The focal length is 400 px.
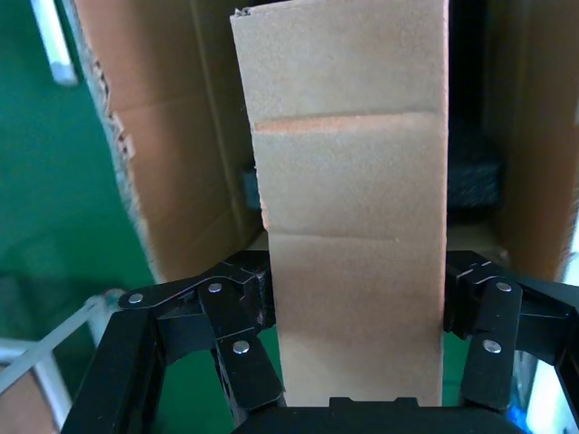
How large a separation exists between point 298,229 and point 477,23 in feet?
1.47

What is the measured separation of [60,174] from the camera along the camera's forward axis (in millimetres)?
1407

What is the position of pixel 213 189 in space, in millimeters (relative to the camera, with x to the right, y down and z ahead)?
(-75, -27, 398)

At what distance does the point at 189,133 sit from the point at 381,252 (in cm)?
27.7

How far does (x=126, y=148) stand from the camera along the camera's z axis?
0.27 metres

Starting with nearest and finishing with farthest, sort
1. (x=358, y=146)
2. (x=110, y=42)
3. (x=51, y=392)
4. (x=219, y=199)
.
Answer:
(x=358, y=146)
(x=110, y=42)
(x=219, y=199)
(x=51, y=392)

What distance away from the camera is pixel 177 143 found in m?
0.34

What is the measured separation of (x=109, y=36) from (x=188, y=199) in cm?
13.9

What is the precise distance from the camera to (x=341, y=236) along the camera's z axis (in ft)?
0.40

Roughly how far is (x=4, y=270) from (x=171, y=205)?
5.881 ft

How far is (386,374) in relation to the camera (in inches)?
5.16

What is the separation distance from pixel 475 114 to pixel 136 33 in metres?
0.39

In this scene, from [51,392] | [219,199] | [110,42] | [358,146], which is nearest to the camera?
[358,146]

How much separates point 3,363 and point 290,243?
1365mm

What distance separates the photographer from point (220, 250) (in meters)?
0.41

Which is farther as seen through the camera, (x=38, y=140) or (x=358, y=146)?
(x=38, y=140)

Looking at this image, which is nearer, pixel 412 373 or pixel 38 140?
pixel 412 373

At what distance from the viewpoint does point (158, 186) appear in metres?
0.31

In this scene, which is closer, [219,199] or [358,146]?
[358,146]

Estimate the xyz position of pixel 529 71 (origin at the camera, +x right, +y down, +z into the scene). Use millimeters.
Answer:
(193, -117, 302)

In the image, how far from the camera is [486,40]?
44.3 centimetres

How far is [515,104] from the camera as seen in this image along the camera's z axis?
34.0cm

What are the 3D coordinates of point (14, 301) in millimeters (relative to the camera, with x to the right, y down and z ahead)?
(-1205, 373, 1811)
